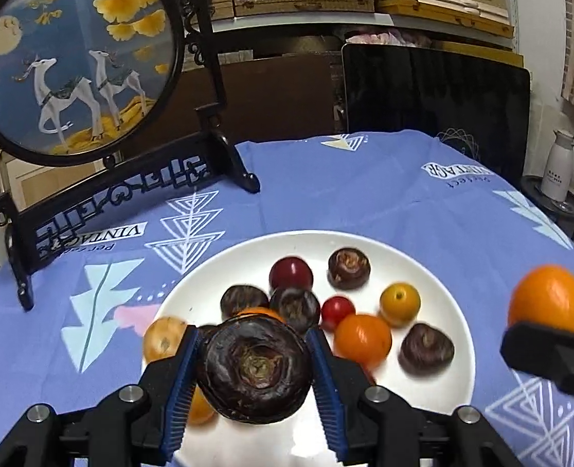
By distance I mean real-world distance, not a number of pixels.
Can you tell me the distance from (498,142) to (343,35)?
832mm

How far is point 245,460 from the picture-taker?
0.17m

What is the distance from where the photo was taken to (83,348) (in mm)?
253

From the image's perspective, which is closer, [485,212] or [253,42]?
[485,212]

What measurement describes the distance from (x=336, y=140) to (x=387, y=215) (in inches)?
11.58

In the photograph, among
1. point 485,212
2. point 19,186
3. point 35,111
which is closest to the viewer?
point 35,111

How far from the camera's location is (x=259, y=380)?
0.10 m

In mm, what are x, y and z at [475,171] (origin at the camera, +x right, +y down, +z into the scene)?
(341, -115, 490)

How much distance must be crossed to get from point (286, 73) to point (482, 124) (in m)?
0.86

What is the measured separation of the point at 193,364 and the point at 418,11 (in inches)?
53.65

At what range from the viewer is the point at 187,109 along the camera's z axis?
1073 mm

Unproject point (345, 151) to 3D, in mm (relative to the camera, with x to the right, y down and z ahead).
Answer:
(114, -159, 592)

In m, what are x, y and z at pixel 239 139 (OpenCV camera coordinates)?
(-0.175, -0.360, 1.158)

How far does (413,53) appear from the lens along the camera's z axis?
988mm

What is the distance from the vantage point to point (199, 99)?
106.5 centimetres

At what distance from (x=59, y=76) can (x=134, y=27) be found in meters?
0.12

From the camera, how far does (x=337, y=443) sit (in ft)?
0.22

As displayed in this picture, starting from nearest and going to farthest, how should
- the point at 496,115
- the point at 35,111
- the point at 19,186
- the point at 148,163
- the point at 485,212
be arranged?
1. the point at 35,111
2. the point at 485,212
3. the point at 148,163
4. the point at 19,186
5. the point at 496,115

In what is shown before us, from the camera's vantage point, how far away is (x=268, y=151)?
0.61m

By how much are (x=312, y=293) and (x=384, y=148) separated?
0.44 meters

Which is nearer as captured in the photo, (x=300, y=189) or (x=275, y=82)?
(x=300, y=189)

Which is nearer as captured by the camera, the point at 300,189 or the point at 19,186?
the point at 300,189

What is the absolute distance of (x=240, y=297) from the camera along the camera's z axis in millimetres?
262
